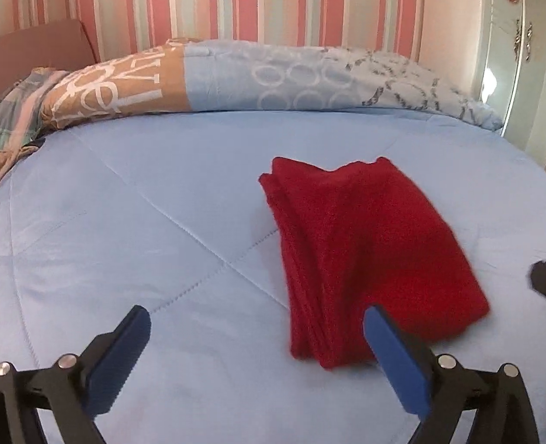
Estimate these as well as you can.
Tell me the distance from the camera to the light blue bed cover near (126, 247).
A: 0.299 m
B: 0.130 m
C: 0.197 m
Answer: A: 0.299 m
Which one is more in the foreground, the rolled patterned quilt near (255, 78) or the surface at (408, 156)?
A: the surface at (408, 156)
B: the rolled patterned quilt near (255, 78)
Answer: A: the surface at (408, 156)
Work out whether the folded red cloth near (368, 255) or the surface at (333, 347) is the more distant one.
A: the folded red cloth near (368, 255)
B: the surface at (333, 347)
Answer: A: the folded red cloth near (368, 255)
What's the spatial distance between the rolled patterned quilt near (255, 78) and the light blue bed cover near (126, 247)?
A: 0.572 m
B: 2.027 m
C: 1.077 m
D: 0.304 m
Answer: A: 0.572 m
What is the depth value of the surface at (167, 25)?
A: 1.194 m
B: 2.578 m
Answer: A: 1.194 m
